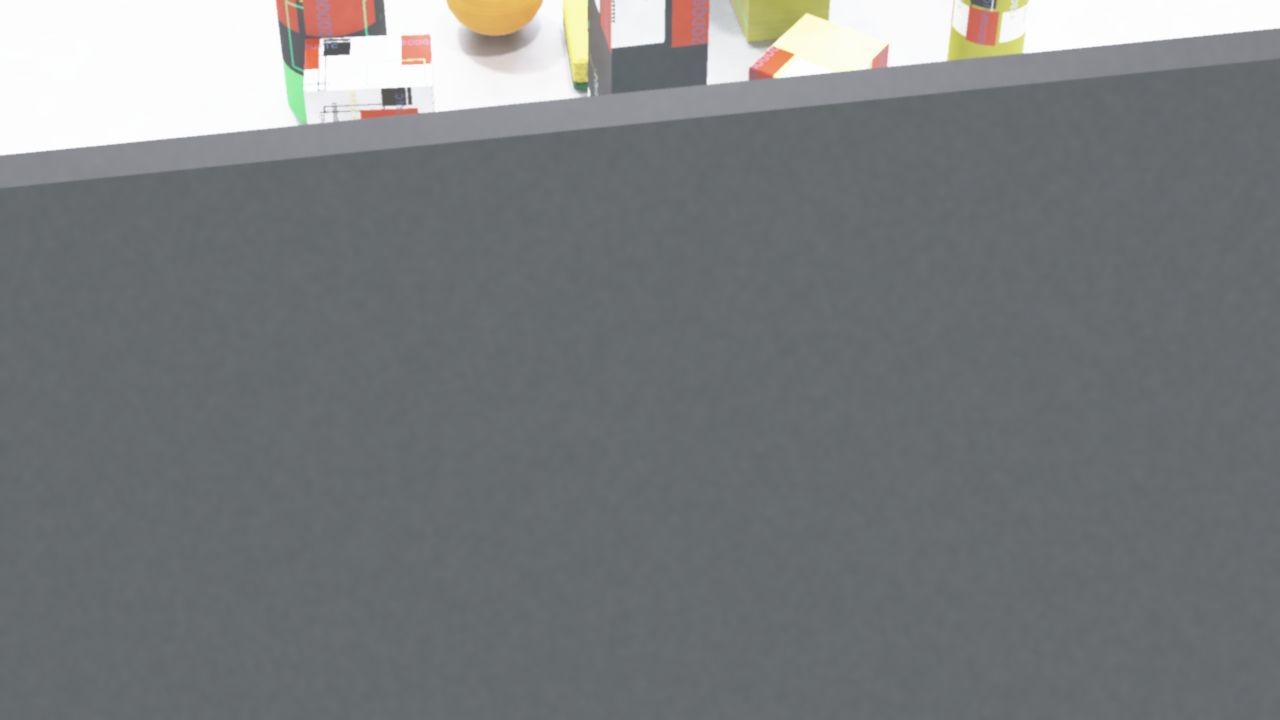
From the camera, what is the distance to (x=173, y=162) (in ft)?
2.763

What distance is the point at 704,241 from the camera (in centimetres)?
90.5

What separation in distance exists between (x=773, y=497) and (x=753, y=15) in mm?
786

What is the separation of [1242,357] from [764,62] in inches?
28.50

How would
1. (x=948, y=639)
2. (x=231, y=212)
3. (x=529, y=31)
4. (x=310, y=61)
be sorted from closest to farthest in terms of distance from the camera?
(x=231, y=212) < (x=948, y=639) < (x=310, y=61) < (x=529, y=31)

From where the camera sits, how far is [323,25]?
160.6 cm

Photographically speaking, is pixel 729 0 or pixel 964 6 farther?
pixel 729 0

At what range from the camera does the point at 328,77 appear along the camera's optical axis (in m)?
1.576

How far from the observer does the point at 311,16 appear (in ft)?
5.256

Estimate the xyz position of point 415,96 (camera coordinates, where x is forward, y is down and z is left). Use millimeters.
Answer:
(1576, -179, 152)

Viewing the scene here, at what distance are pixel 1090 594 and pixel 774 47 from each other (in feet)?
2.274

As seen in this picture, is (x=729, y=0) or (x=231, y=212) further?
(x=729, y=0)

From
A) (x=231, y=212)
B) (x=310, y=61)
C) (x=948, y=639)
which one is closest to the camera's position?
(x=231, y=212)

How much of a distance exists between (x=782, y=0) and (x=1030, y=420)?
779 mm

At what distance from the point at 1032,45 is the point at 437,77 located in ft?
5.262

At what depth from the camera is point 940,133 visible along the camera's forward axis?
0.890 m

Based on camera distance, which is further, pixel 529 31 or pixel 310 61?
pixel 529 31

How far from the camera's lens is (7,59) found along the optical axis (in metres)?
1.723

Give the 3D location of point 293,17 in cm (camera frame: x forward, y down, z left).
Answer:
(161.0, -23.7, 24.0)

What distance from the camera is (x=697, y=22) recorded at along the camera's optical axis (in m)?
1.555

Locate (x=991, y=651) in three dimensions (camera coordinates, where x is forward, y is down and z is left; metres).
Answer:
(1.108, 0.139, -0.168)

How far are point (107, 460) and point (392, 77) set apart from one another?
0.692 metres

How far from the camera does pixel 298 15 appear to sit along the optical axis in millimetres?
1606
